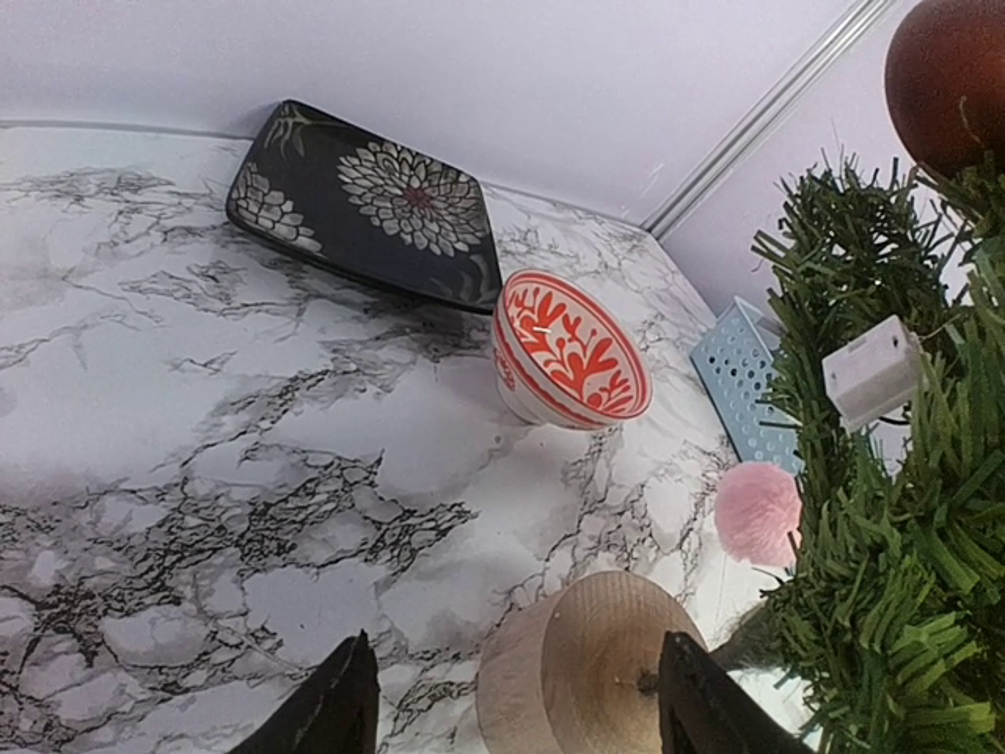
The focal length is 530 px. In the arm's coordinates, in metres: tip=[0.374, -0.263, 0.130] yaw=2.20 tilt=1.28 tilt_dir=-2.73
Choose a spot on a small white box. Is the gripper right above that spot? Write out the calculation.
Small white box: at (873, 376)
Where the gripper would land: (332, 719)
Gap right in the image ≈ 0.060 m
Gap up in the image ≈ 0.052 m
Image right, in the arm's axes = (cos(yaw), sin(yaw)) = (cos(2.20), sin(2.20)) = (-0.589, 0.808)
Image up, in the arm's axes = (-sin(yaw), cos(yaw)) = (-0.808, -0.589)
Move = gap right * image right + gap up * image up = 0.060 * (-0.589, 0.808) + 0.052 * (-0.808, -0.589) = (-0.077, 0.018) m
Target = tip + move = (0.374, -0.263) + (-0.077, 0.018) = (0.297, -0.245) m
Distance to move = sqrt((-0.077)^2 + 0.018^2) = 0.079 m
Lined up (within 0.02 m)? 0.079 >= 0.02, so no
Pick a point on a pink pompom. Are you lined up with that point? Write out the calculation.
Pink pompom: at (759, 506)
Where the gripper would land: (332, 719)
Gap right in the image ≈ 0.177 m
Gap up in the image ≈ 0.106 m
Image right, in the arm's axes = (cos(yaw), sin(yaw)) = (cos(2.20), sin(2.20)) = (-0.589, 0.808)
Image up, in the arm's axes = (-sin(yaw), cos(yaw)) = (-0.808, -0.589)
Move = gap right * image right + gap up * image up = 0.177 * (-0.589, 0.808) + 0.106 * (-0.808, -0.589) = (-0.190, 0.081) m
Target = tip + move = (0.374, -0.263) + (-0.190, 0.081) = (0.184, -0.182) m
Distance to move = sqrt((-0.190)^2 + 0.081^2) = 0.207 m
Lined up (within 0.02 m)? 0.207 >= 0.02, so no
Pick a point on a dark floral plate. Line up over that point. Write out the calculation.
Dark floral plate: at (365, 208)
Where the gripper would land: (332, 719)
Gap right in the image ≈ -0.052 m, ignoring height (the point only appears right of the landing spot because of the viewpoint)
Gap up in the image ≈ 0.321 m
Image right, in the arm's axes = (cos(yaw), sin(yaw)) = (cos(2.20), sin(2.20)) = (-0.589, 0.808)
Image up, in the arm's axes = (-sin(yaw), cos(yaw)) = (-0.808, -0.589)
Move = gap right * image right + gap up * image up = -0.052 * (-0.589, 0.808) + 0.321 * (-0.808, -0.589) = (-0.229, -0.231) m
Target = tip + move = (0.374, -0.263) + (-0.229, -0.231) = (0.145, -0.494) m
Distance to move = sqrt((-0.229)^2 + (-0.231)^2) = 0.325 m
Lined up to begin with (within 0.02 m)? 0.325 >= 0.02, so no
